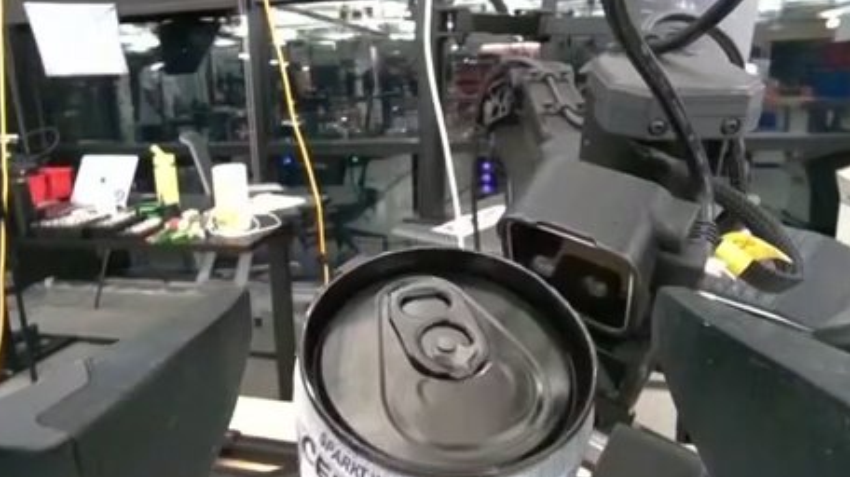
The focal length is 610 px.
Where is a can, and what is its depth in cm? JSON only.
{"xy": [448, 367], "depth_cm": 10.5}
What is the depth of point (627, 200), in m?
0.191
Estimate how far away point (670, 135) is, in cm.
22.8
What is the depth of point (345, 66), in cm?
355.4
